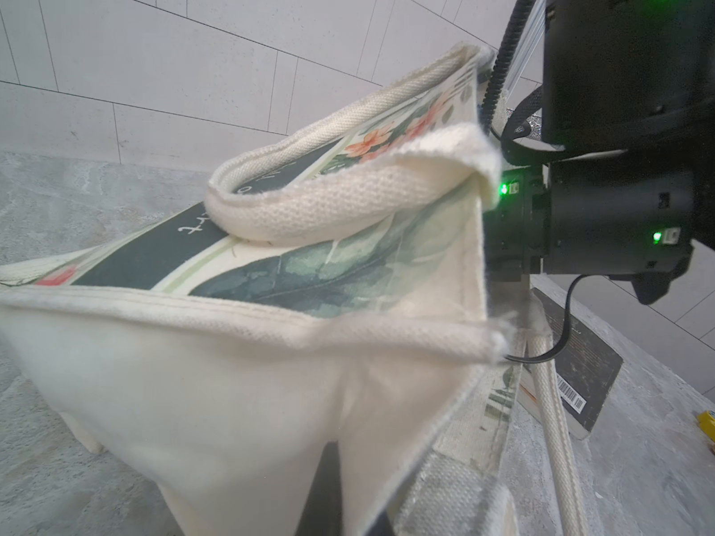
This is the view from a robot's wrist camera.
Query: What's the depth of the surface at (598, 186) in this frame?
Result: approx. 0.144 m
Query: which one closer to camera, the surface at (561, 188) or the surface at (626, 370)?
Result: the surface at (561, 188)
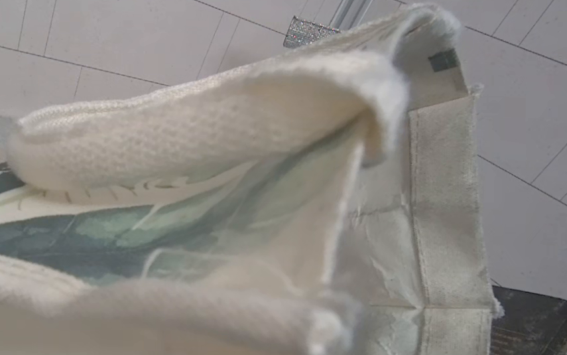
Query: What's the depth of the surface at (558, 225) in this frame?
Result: approx. 0.786 m
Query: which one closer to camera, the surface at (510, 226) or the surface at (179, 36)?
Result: the surface at (179, 36)
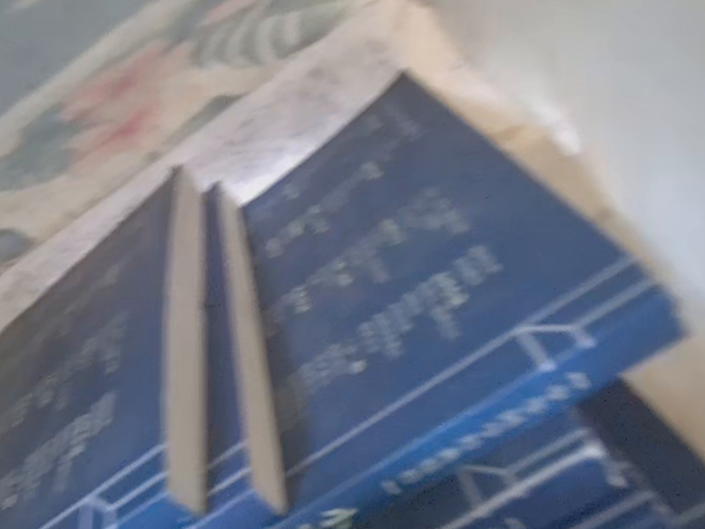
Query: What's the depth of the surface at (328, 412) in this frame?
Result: approx. 0.103 m
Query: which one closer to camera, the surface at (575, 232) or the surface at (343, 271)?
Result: the surface at (575, 232)
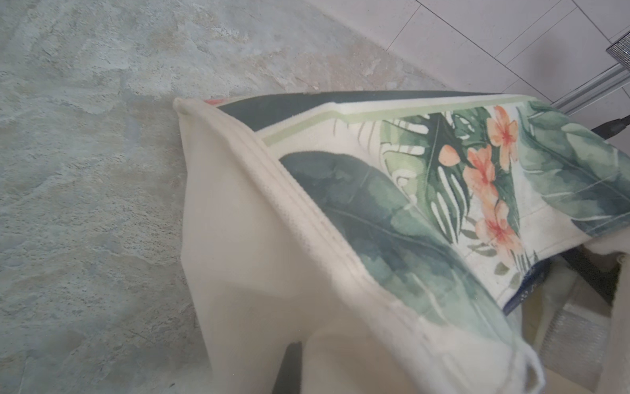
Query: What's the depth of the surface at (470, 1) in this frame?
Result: approx. 0.472 m
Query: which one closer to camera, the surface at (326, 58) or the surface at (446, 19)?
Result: the surface at (326, 58)
